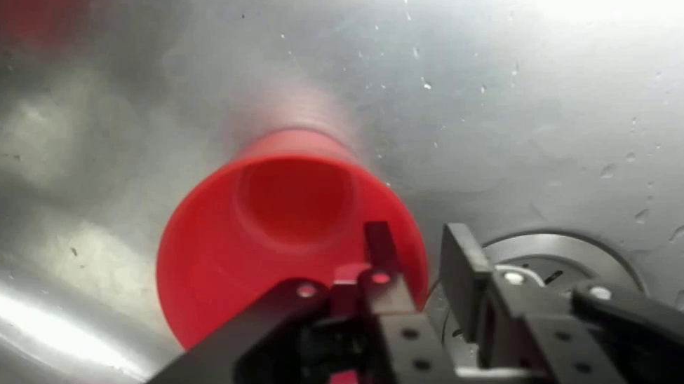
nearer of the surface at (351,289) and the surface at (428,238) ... the surface at (351,289)
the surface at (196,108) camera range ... 21.4 cm
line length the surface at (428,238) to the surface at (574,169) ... 6.8 cm
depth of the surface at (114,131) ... 21.6 cm
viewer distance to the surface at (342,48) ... 20.7 cm
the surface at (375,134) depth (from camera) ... 21.7 cm
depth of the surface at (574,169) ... 22.2 cm
